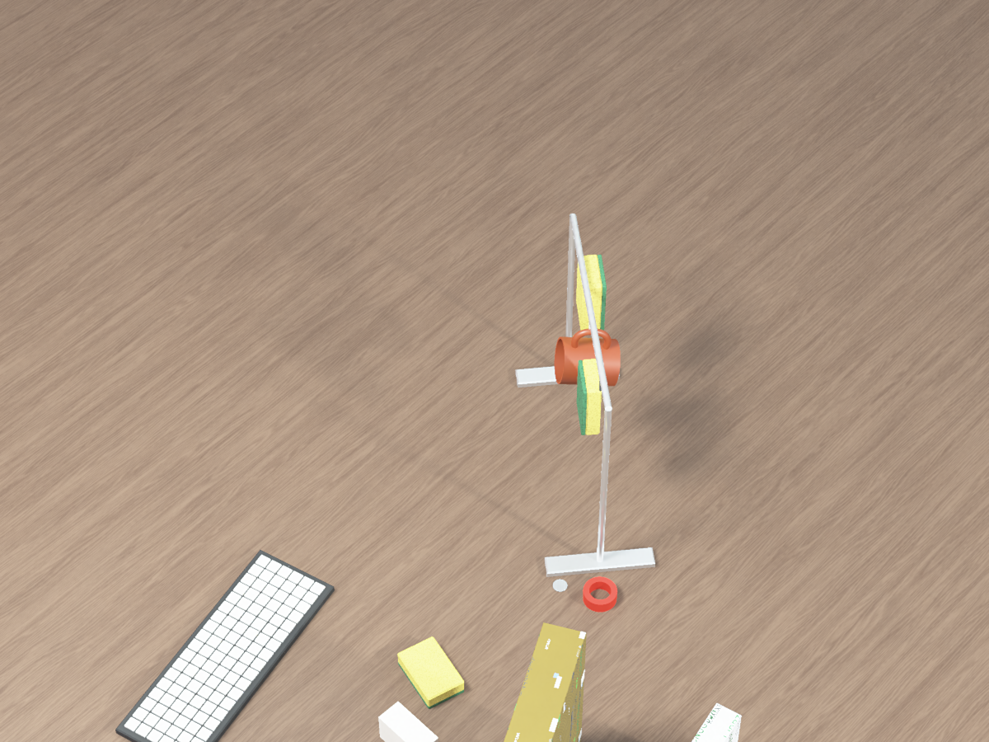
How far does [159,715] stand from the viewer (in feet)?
11.191

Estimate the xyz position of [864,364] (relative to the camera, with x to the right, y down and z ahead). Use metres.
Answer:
(0.582, -0.010, 3.844)

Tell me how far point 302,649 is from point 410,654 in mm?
159

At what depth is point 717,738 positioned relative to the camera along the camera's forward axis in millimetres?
3200

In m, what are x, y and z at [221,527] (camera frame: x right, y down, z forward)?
(-0.407, 0.233, 3.641)

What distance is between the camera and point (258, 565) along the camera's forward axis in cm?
357.5

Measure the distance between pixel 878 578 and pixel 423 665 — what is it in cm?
68.4

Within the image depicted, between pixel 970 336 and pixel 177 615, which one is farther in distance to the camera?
pixel 970 336

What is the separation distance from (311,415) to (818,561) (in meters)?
0.808

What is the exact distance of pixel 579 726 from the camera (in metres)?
3.324

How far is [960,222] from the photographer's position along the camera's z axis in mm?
4042

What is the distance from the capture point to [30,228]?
13.232 ft

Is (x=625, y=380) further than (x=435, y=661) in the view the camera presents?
Yes

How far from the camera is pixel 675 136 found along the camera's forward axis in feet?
13.686

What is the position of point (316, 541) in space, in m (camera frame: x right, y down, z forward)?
(-0.264, 0.252, 3.624)

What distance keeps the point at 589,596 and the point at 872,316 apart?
0.725 meters

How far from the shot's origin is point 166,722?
11.166 ft

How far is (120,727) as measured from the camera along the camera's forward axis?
3.402m

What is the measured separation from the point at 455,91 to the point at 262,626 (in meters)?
1.155

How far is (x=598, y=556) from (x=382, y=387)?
473mm

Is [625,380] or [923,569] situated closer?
[923,569]
